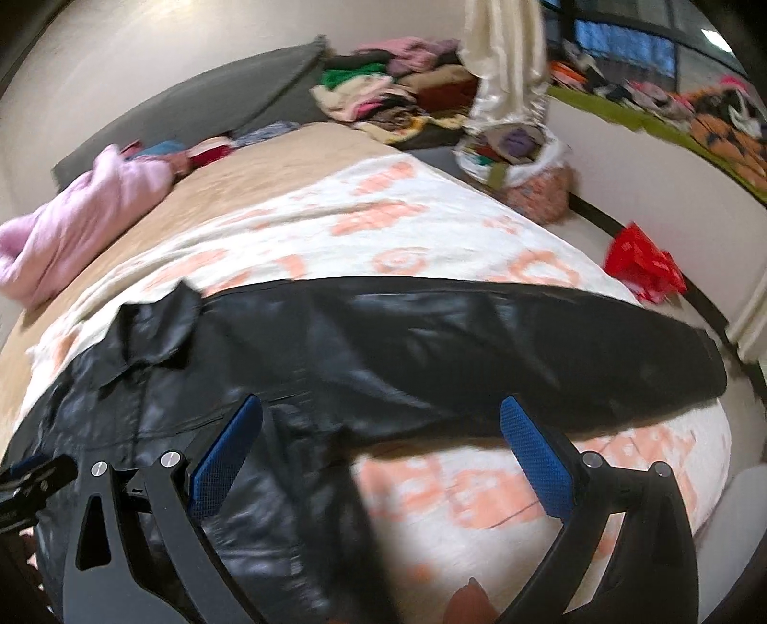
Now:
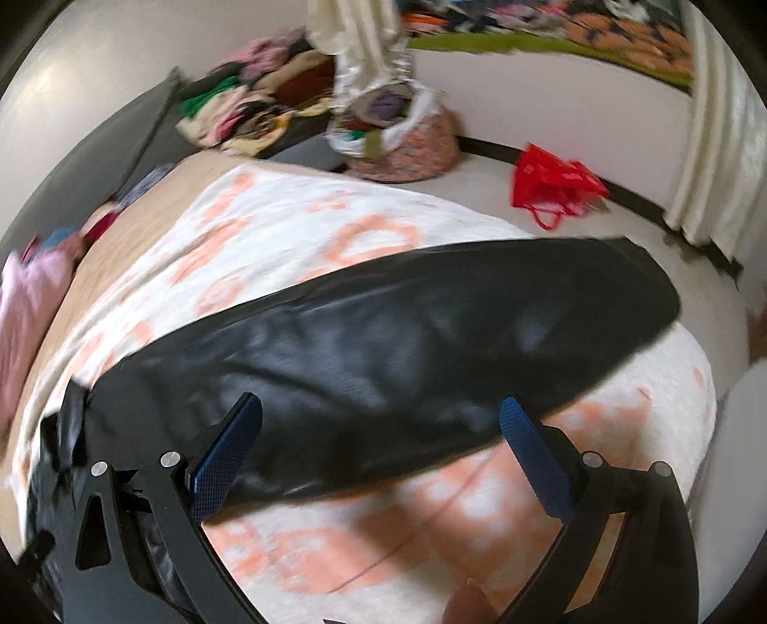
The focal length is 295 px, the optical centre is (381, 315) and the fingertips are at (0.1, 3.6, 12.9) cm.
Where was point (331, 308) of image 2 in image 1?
[534, 310]
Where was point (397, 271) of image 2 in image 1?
[580, 301]
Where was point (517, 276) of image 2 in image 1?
[644, 329]
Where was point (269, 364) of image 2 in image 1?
[480, 334]
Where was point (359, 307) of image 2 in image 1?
[554, 315]
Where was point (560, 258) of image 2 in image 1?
[667, 329]
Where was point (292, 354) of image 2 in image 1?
[499, 333]
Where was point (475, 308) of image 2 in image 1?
[619, 340]
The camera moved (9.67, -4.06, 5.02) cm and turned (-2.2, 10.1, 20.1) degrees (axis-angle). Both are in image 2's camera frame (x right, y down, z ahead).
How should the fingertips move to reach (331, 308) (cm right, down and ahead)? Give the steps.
Match in image 1: (534, 310)
Lens distortion: too large to triangulate
Depth by eye ≈ 16.5 cm
Right of the camera = (x - centre x) × depth / focal length = (331 - 381) × 16.5 / 295 = -2.8 cm
Down from the camera = (y - centre y) × depth / focal length = (308 - 315) × 16.5 / 295 = -0.4 cm
From the fingertips = (right, down, depth) - fingertips = (-2.8, -0.4, 16.5) - (0.1, 3.6, 12.9) = (-2.9, -4.0, 3.6) cm
Would closing now pinch that exact spot? no
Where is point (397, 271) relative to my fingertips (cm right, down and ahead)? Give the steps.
Match in image 1: (580, 301)
Lens distortion: too large to triangulate
Depth by eye ≈ 17.0 cm
Right of the camera = (x - centre x) × depth / focal length = (397 - 381) × 17.0 / 295 = 0.9 cm
Down from the camera = (y - centre y) × depth / focal length = (271 - 315) × 17.0 / 295 = -2.5 cm
From the fingertips = (right, down, depth) - fingertips = (0.9, -2.5, 17.0) - (0.1, 3.6, 12.9) = (0.8, -6.1, 4.1) cm
Would closing now pinch that exact spot? no
